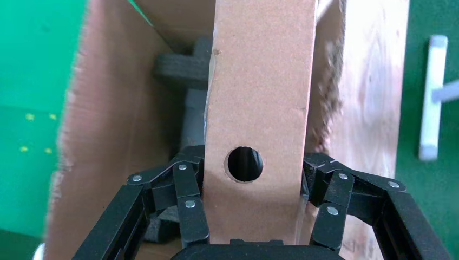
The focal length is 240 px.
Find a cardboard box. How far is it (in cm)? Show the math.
Position in the image: (259, 81)
Edges: (207, 116), (306, 124)
Size in the image = sqrt((306 - 207)^2 + (124 - 116)^2) = 99 px
True size ≈ 4.9 cm
Depth = focal length * true size / size in the image = 240 * 4.9 / 99 = 11.9 cm
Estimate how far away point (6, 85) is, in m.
0.53
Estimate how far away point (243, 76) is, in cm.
11.8
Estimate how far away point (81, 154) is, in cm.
33.4
